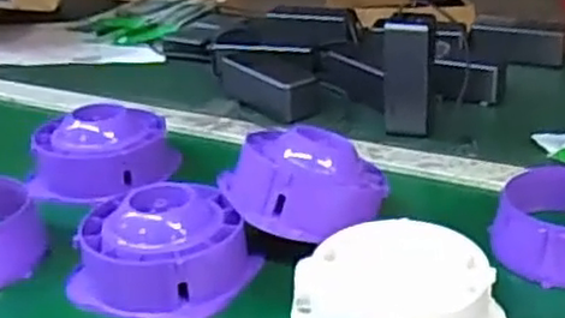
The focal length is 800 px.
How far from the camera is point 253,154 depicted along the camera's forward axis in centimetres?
67.6

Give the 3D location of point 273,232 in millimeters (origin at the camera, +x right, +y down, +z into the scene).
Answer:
(-6, 59, 649)

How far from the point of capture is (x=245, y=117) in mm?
940

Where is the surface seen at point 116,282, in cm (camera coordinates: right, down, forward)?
(-12.4, 9.3, 62.1)

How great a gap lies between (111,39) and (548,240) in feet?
2.49

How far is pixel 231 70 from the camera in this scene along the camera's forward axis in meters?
0.96

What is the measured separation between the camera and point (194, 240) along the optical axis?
63.7cm

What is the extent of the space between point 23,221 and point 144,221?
0.12 meters

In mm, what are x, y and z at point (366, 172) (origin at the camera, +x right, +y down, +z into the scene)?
(71, 11, 679)

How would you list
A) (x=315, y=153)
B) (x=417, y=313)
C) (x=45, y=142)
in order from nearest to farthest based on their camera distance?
(x=417, y=313), (x=315, y=153), (x=45, y=142)

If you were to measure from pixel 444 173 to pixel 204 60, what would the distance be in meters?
0.43

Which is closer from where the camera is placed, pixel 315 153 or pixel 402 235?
pixel 402 235

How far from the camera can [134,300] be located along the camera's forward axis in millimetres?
619

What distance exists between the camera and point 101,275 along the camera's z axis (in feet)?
2.05

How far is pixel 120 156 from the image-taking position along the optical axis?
776 mm

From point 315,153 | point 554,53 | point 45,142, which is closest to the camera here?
point 315,153

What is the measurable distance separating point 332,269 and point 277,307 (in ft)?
0.25

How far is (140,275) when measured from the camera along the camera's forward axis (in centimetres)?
61.2

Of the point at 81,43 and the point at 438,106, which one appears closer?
the point at 438,106

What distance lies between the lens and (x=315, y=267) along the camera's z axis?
595 mm

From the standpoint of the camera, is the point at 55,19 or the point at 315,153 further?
the point at 55,19

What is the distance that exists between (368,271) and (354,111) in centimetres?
37.9

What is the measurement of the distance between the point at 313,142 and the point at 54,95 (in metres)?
0.43
